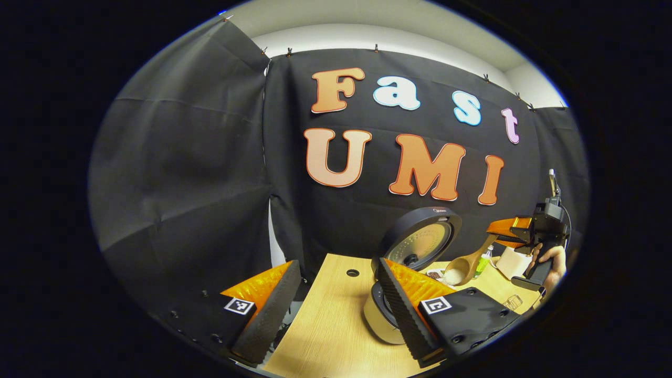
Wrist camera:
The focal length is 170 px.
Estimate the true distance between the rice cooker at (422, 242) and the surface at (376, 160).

about 49.9 centimetres

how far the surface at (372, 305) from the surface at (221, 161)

about 75.7 centimetres

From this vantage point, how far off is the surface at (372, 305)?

about 33.4 centimetres

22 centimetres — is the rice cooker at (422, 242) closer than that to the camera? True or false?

false

